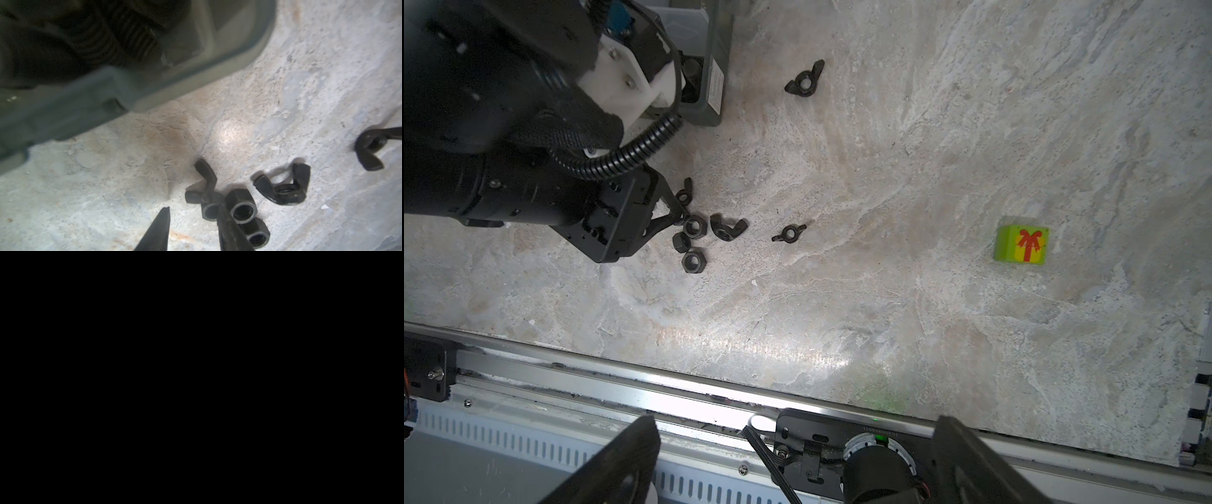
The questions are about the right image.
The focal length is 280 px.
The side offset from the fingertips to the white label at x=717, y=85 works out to 8 centimeters left.
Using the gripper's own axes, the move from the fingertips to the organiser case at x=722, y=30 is 7 centimeters left, 15 centimeters up and 25 centimeters forward.
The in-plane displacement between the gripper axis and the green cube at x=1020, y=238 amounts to 18 centimeters right and 0 centimeters up.
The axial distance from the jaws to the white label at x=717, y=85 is 24 centimeters.
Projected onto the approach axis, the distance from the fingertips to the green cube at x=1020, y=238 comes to 16 centimeters.
